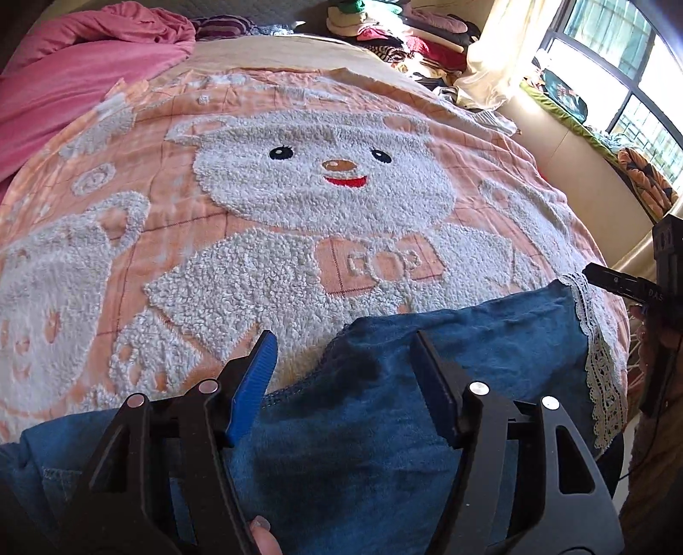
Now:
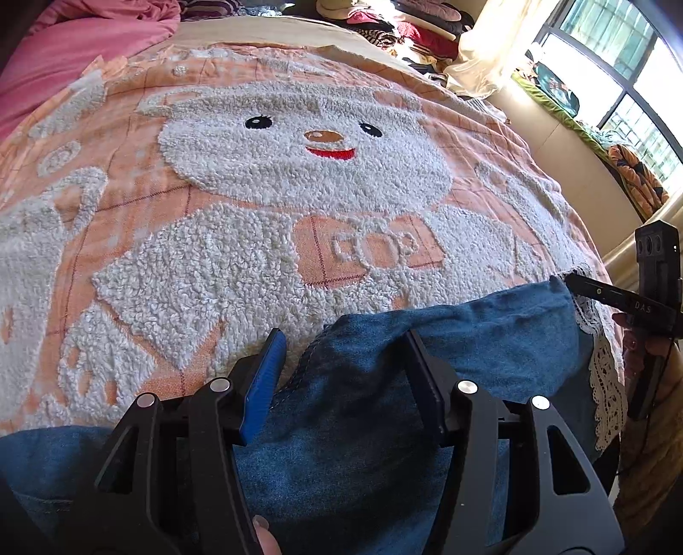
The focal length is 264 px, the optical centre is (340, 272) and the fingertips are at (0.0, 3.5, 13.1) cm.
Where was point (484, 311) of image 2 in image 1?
[479, 317]
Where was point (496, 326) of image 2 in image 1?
[488, 329]
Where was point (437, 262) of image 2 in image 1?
[438, 275]
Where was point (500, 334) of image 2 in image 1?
[492, 336]
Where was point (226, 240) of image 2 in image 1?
[261, 258]
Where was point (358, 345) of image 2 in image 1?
[372, 342]
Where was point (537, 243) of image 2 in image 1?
[536, 254]
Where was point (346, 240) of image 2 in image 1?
[359, 257]
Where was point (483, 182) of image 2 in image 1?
[486, 199]
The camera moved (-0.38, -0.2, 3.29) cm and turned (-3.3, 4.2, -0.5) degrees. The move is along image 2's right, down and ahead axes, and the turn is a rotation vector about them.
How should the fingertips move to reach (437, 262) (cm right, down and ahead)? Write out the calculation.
Same point in image 1: (438, 275)
Lens distortion: small
With the camera's turn undone = (438, 275) rotated by (3.3, -4.2, 0.5) degrees = (417, 261)
Shift in x = 417 − 437 = -20 px
Pixels from centre = 417 − 340 = 77 px
Depth = (focal length × move right − pixels from centre × move ahead) ÷ shift = (264 × (-0.38) − 77 × 3.29) ÷ (-20) = (-100.32 − 253.33) ÷ (-20) = -353.65 ÷ (-20) = 17.7 cm
Right of the camera ≈ 6.8 cm
Down from the camera ≈ -0.7 cm
Offset = (right, down, depth) − fingertips = (6.8, -0.7, 17.7) − (0.0, 3.5, 13.1) = (6.8, -4.2, 4.6) cm
Would closing now pinch that exact spot? no
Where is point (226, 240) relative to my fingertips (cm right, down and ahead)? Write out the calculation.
Same point in image 1: (261, 258)
Lens distortion: too large to triangulate
Depth ≈ 13.3 cm
Right of the camera ≈ -6.2 cm
Down from the camera ≈ -1.7 cm
Offset = (right, down, depth) − fingertips = (-6.2, -1.7, 13.3) − (0.0, 3.5, 13.1) = (-6.2, -5.2, 0.2) cm
Would closing now pinch that exact spot? no
